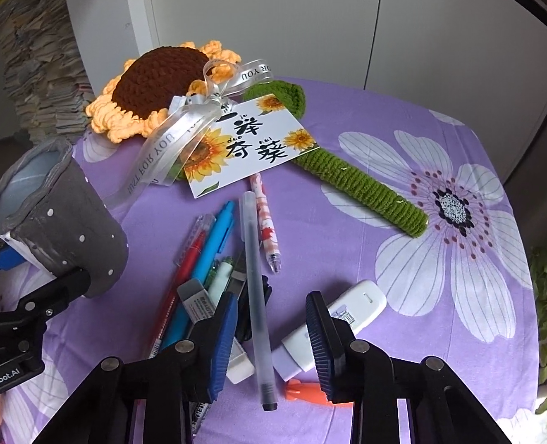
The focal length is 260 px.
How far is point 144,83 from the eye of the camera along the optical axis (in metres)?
0.23

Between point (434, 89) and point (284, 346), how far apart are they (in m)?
0.63

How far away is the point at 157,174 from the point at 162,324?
120 mm

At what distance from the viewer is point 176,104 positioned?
219mm

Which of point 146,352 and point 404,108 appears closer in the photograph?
point 146,352

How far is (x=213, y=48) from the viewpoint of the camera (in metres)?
0.30

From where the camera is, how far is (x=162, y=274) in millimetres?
168

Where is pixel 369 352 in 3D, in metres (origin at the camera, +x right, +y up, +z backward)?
(0.031, -0.042, -0.070)

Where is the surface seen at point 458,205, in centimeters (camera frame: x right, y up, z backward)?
(18.7, 1.9, -20.8)

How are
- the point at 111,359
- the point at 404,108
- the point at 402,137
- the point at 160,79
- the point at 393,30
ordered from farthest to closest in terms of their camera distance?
the point at 393,30 → the point at 404,108 → the point at 402,137 → the point at 160,79 → the point at 111,359

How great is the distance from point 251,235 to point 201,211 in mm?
57

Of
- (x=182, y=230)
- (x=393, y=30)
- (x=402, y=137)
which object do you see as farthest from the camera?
(x=393, y=30)

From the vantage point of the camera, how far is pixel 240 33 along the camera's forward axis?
1.528 feet

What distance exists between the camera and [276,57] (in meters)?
0.51

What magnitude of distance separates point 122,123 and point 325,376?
11.18 inches

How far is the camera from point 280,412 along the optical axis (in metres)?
0.12

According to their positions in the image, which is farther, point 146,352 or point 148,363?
point 146,352

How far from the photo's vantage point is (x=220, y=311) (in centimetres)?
9.9

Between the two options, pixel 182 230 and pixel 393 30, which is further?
pixel 393 30

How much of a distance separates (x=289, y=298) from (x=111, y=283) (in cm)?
12.6

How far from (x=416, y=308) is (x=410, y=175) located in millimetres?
134

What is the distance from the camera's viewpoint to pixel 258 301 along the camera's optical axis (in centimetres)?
14.4

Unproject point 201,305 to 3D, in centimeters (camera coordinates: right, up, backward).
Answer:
(-4.1, -4.7, -13.5)
